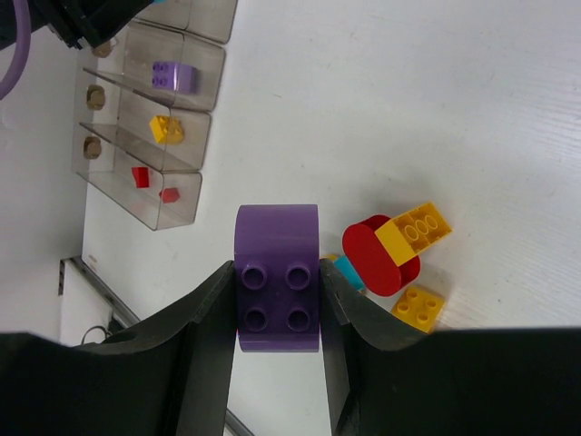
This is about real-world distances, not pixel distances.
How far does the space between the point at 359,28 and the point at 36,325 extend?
89.5 centimetres

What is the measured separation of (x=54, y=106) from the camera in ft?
2.15

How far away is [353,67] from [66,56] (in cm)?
57.9

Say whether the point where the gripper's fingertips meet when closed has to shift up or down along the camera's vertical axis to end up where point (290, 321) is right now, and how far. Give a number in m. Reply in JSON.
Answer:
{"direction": "down", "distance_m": 0.019}

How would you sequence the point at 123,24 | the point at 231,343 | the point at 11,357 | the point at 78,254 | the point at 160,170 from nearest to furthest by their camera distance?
1. the point at 11,357
2. the point at 231,343
3. the point at 123,24
4. the point at 160,170
5. the point at 78,254

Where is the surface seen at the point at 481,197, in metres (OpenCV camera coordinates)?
(0.149, -0.018, 0.281)

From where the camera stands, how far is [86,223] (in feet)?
2.29

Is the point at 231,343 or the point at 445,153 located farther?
the point at 445,153

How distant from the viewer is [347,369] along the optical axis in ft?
0.23

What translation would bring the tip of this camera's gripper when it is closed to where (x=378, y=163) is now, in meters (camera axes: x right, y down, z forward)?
(0.084, -0.072, 0.179)

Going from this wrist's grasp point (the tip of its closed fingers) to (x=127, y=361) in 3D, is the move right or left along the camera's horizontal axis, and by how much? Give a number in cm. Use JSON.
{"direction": "left", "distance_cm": 1.7}

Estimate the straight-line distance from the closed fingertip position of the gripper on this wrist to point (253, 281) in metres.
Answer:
0.02

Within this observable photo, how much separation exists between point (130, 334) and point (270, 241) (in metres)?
0.07

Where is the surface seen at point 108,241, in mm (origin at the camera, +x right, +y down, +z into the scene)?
(-336, 38, 652)

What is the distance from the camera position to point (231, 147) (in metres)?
0.44

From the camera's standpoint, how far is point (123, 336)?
0.244 ft

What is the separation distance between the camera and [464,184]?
28.7 cm

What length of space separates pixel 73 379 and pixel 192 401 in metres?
0.04

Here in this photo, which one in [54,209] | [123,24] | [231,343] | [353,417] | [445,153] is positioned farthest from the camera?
[54,209]

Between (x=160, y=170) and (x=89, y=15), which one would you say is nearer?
(x=89, y=15)

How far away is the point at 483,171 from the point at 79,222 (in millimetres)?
800

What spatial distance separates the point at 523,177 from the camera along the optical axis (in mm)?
263

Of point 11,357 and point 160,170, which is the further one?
point 160,170

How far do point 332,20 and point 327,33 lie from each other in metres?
0.01

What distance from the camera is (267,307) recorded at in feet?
0.45

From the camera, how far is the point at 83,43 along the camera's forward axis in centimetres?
32.6

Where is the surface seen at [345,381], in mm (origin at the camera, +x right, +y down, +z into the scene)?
(11, 33, 73)
